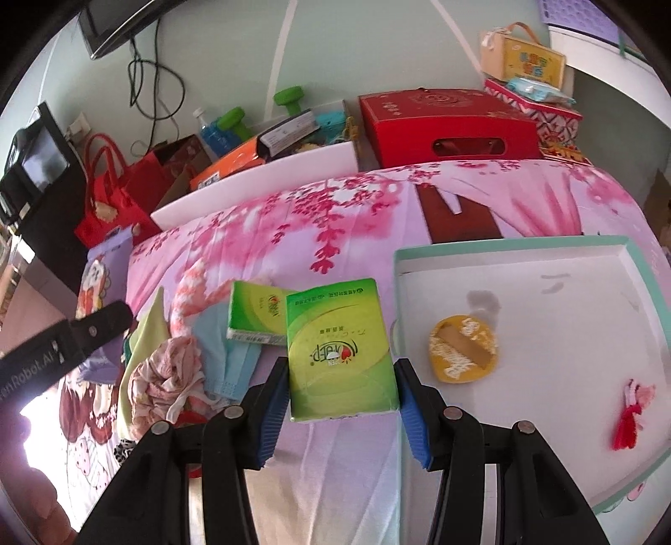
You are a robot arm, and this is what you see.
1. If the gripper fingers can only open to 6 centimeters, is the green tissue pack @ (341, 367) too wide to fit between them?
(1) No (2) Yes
(1) No
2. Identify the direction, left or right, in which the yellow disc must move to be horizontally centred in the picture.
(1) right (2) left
(2) left
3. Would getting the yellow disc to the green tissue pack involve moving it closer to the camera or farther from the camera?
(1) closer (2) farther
(1) closer
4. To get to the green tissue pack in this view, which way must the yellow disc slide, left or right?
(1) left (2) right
(1) left
